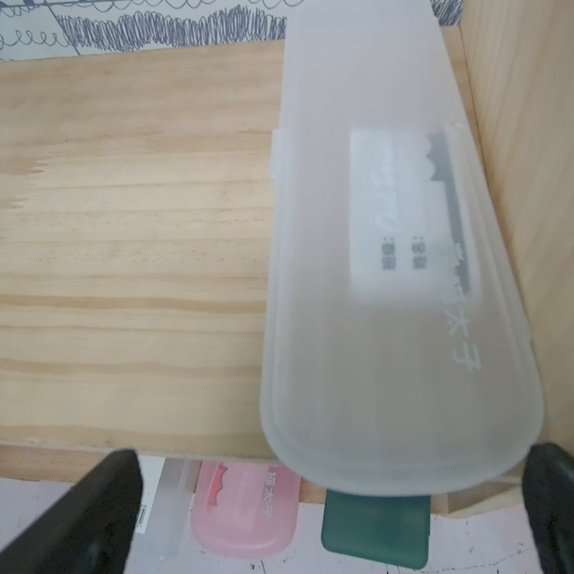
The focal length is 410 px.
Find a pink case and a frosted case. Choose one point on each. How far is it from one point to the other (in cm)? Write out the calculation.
Pink case: at (246, 495), depth ≈ 29.2 cm
Frosted case: at (381, 214), depth ≈ 14.2 cm
Difference in the image plane ≈ 19.5 cm
Depth difference = 29.2 − 14.2 = 15.0 cm
Distance = √(difference in the image plane² + depth difference²) = √(19.5² + 15.0²) = 24.6 cm
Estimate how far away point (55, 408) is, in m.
0.135
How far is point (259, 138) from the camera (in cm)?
19.2
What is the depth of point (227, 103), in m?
0.210
